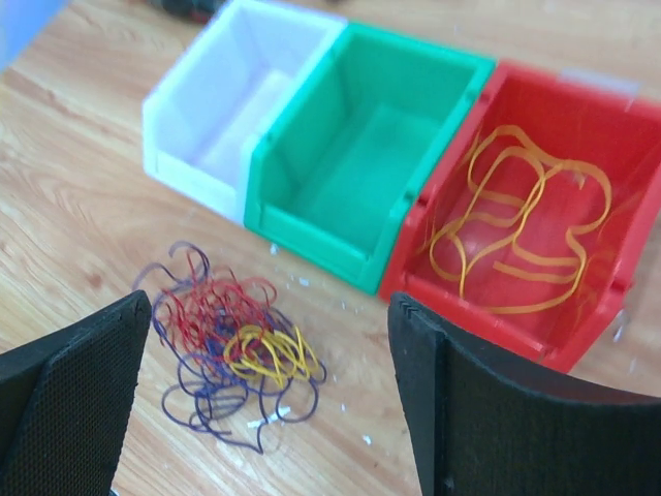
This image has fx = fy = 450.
Q1. quick one: does the green plastic bin located at x=347, y=152 move right or left to get to the white bin located at x=216, y=100?
A1. left

Q2. For the small white scrap located at x=259, y=423 to reach the location of the green plastic bin located at x=347, y=152, what distances along the camera's left/right, up/down and forward/back are needed? Use mm.
A2. right 74 / up 214 / forward 73

Q3. Which way in the image, up or down, should the robot move the small white scrap to put it at the white bin located at x=216, y=100?
A3. up

